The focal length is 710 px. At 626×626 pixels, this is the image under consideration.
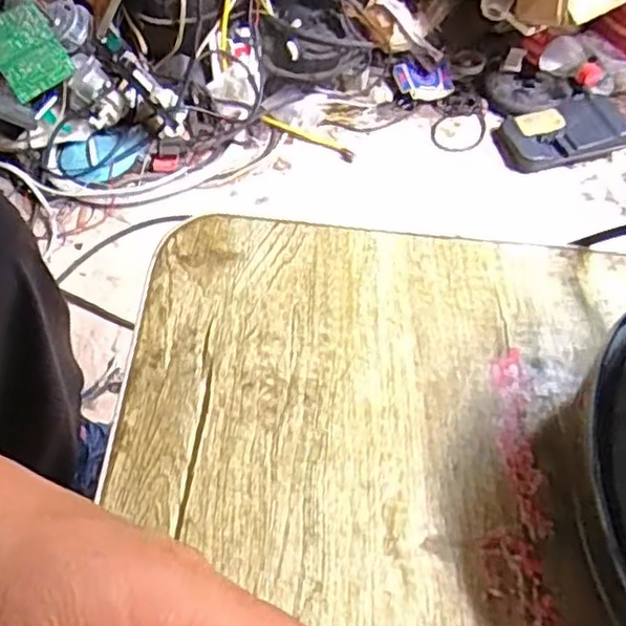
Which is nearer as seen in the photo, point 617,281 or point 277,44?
point 617,281

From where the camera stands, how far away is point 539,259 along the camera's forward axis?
1.374ft

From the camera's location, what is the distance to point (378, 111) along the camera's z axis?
1.142 metres

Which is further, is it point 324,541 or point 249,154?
point 249,154

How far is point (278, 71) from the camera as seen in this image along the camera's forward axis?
1092 mm

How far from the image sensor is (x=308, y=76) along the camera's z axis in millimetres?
1072

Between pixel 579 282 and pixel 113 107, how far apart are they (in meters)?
0.792

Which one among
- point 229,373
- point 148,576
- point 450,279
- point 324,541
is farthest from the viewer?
point 450,279

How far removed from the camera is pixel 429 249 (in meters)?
0.412

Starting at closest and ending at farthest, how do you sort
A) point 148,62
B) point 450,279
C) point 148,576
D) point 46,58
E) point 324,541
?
point 148,576 → point 324,541 → point 450,279 → point 46,58 → point 148,62

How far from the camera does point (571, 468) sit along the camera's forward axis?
0.295m

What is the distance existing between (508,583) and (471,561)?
16 millimetres

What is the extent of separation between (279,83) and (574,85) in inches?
18.21

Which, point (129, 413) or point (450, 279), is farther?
point (450, 279)

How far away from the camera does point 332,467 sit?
1.105 ft

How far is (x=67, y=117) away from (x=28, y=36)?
5.00 inches

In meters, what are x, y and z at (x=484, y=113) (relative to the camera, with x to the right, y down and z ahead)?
(0.273, -0.327, 1.172)

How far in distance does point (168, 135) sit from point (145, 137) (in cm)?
3.5

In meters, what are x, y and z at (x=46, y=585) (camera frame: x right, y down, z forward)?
(-0.068, 0.068, 0.180)

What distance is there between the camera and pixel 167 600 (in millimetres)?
191

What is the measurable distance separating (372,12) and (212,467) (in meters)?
0.931

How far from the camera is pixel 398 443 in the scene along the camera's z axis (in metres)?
0.346

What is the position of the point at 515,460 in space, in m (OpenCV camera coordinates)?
(0.090, 0.065, 0.349)
